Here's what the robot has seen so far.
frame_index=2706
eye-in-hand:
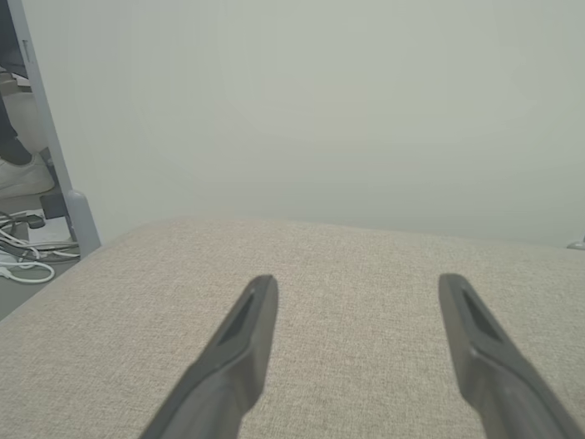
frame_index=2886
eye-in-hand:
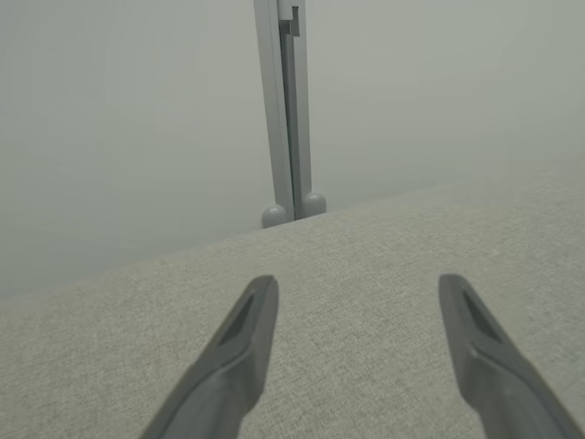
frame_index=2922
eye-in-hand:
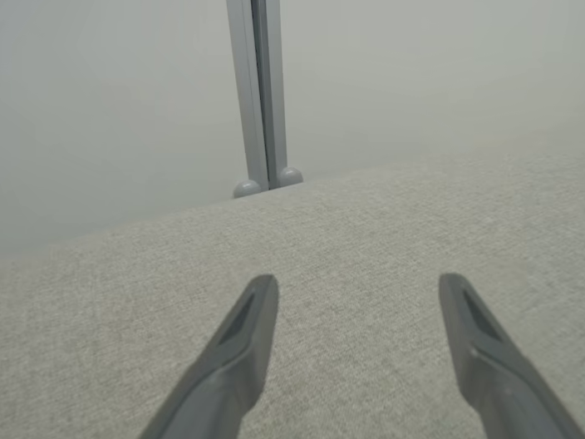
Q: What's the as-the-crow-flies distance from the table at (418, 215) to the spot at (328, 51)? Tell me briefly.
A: Approximately 415 mm.
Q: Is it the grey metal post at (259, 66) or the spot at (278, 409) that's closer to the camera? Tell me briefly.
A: It's the spot at (278, 409).
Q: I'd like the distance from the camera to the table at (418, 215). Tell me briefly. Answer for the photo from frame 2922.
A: 250 mm, roughly.
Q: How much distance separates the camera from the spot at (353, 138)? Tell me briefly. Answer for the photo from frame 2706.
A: That's 689 mm.
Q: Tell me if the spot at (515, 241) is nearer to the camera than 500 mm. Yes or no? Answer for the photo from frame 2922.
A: Yes
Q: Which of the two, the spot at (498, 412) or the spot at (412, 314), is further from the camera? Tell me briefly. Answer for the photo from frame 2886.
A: The spot at (412, 314) is farther.
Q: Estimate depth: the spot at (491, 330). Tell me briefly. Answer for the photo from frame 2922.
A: It's roughly 79 mm from the lens.
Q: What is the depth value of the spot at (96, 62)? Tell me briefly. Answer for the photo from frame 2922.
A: Estimated at 481 mm.
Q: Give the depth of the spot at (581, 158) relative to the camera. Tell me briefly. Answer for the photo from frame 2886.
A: I'd say 437 mm.
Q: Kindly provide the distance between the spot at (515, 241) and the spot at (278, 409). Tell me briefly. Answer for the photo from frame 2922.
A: Roughly 162 mm in a straight line.
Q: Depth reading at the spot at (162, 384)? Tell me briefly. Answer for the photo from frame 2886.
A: Roughly 191 mm.
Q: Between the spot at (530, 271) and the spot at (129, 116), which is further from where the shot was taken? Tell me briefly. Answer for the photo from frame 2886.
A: Farther: the spot at (129, 116)
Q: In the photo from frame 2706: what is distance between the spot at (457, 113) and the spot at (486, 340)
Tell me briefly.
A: 629 mm or so.
